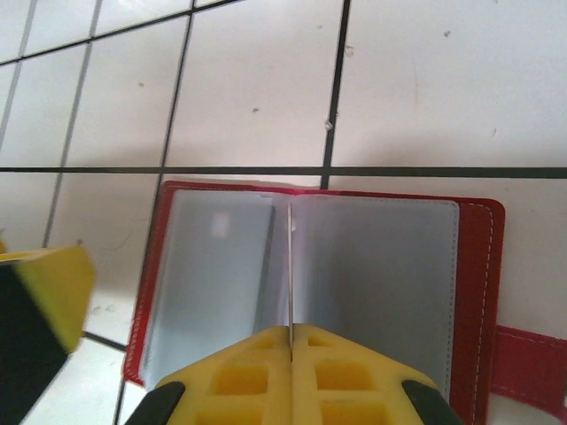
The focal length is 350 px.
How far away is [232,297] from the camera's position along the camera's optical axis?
0.16 metres

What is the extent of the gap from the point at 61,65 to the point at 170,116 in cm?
14.1

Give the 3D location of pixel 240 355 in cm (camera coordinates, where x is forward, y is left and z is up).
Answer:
(7.4, 0.9, -2.9)

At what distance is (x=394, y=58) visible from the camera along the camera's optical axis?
146mm

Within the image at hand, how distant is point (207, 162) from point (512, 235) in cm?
13.9

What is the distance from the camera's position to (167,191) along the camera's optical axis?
0.615 ft

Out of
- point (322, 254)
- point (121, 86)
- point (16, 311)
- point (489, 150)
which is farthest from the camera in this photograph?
point (121, 86)

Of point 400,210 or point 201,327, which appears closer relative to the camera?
point 400,210

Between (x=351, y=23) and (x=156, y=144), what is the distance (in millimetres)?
124

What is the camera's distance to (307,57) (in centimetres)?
16.6

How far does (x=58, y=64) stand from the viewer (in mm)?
273

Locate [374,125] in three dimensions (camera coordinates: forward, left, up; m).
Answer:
(0.145, -0.038, 0.038)

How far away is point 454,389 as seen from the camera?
113 millimetres

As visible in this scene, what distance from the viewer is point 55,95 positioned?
268 mm

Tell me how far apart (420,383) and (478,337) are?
6.5 centimetres

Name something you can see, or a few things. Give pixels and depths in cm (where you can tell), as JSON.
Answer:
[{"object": "thin clear leaf", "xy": [290, 266]}, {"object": "holder", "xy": [482, 266], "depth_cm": 11.5}]

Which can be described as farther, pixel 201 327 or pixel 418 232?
pixel 201 327

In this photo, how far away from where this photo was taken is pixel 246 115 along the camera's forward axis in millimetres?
177
